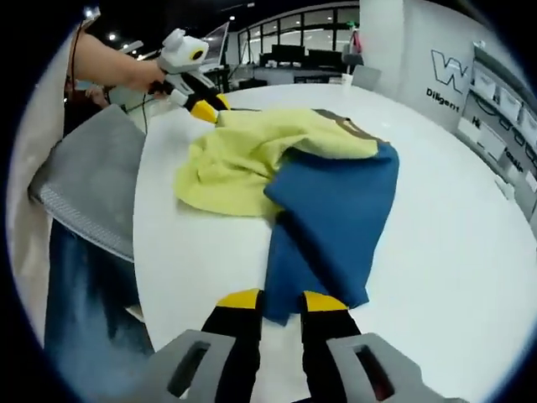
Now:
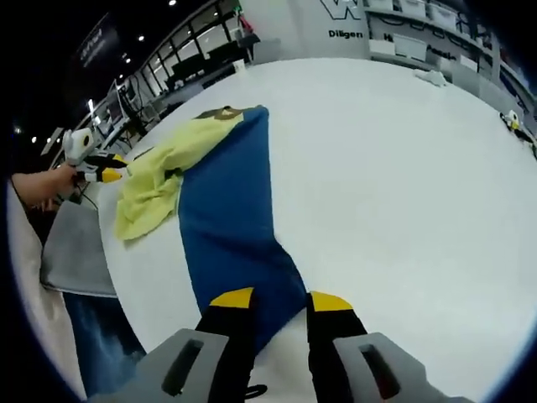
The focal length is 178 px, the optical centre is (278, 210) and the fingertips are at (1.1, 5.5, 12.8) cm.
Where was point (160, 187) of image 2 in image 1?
[275, 167]
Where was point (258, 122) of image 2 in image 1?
[390, 163]
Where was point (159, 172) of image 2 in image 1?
[284, 149]
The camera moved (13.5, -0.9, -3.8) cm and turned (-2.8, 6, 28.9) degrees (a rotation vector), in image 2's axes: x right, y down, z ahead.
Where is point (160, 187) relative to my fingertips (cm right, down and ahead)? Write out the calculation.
Match in image 1: (275, 167)
Lens distortion: too large to triangulate
Depth by eye ≈ 22.9 cm
Right of the camera ≈ -18.1 cm
Down from the camera ≈ -3.5 cm
From the fingertips = (right, down, depth) - fingertips = (-18.1, -3.5, 22.9) - (1.1, 5.5, 12.8) = (-19.2, -9.0, 10.1) cm
Between the fingers? no
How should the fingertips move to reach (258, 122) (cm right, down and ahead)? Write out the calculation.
Match in image 1: (390, 163)
Lens distortion: too large to triangulate
Depth by eye ≈ 28.7 cm
Right of the camera ≈ -3.4 cm
Down from the camera ≈ -15.4 cm
From the fingertips = (right, down, depth) - fingertips = (-3.4, -15.4, 28.7) - (1.1, 5.5, 12.8) = (-4.5, -20.9, 15.9) cm
Between the fingers? no
